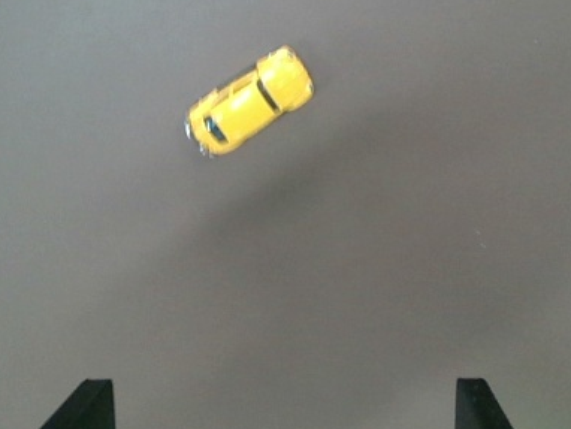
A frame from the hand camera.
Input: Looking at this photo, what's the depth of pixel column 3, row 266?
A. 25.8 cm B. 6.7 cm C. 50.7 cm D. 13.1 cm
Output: C
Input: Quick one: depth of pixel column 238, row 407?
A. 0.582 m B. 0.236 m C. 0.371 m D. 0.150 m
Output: A
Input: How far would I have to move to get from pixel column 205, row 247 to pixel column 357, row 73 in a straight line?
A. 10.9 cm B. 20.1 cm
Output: B
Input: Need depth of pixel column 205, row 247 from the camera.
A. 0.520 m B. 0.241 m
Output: A
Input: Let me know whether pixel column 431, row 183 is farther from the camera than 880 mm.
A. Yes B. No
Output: B
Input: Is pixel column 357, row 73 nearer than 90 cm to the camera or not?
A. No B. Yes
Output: B
